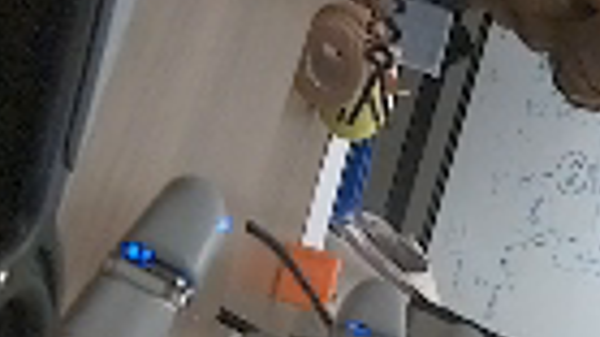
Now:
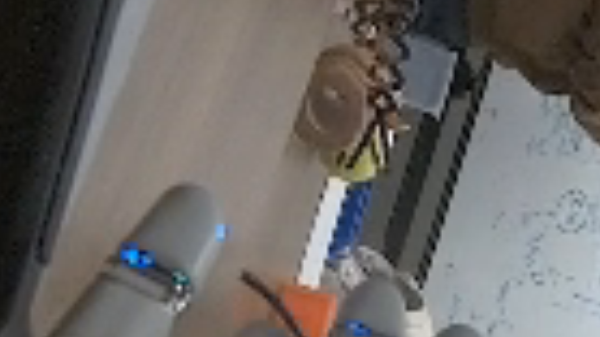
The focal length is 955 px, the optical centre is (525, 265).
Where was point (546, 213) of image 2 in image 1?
[545, 175]
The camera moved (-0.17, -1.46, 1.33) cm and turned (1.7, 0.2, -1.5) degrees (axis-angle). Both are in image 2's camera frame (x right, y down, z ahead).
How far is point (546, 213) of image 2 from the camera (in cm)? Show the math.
In image 1: (545, 175)
Lens distortion: small, but non-square pixels can throw off triangulation
Depth ≈ 207.2 cm
